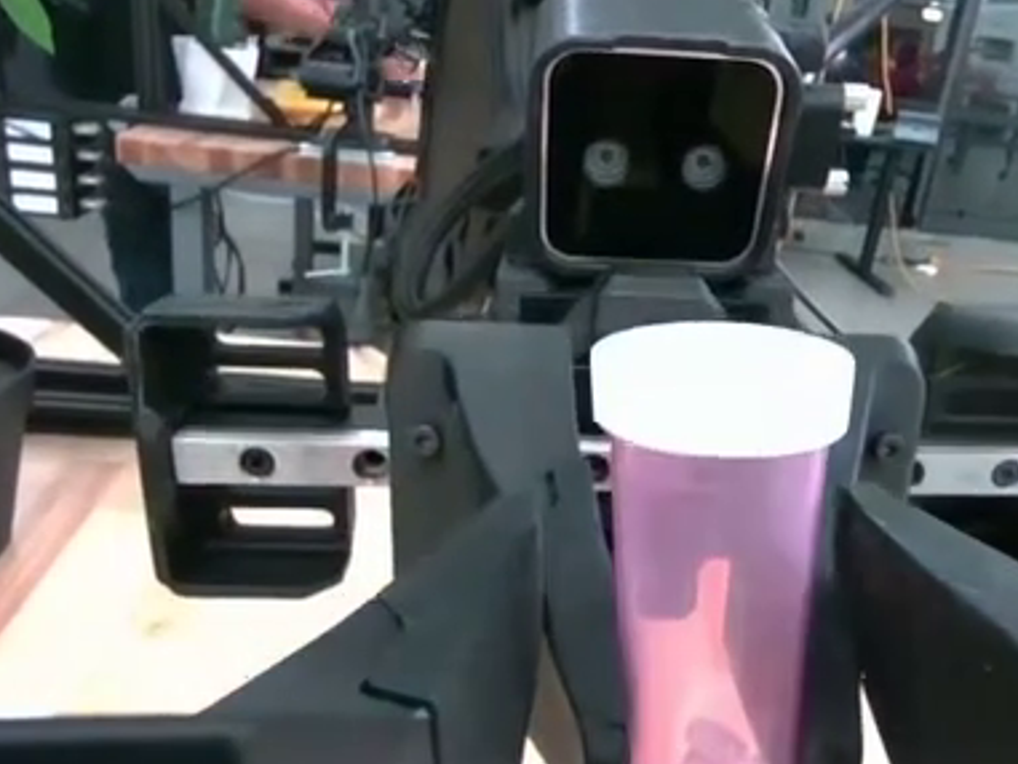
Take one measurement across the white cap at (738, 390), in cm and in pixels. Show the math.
Physical size ≈ 2.6 cm
Edges: (592, 383), (851, 396)
Apparent size = √((851 − 592)² + (396 − 383)²) = 259 px
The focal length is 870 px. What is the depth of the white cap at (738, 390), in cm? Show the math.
Distance = focal length × physical size ÷ apparent size = 870 × 2.6 ÷ 259 = 8.7 cm
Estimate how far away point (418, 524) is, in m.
0.142
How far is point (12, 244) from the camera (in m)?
0.493
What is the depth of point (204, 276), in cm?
154.0
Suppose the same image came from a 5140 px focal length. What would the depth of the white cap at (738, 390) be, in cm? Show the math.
Distance = focal length × physical size ÷ apparent size = 5140 × 2.6 ÷ 259 = 51.6 cm
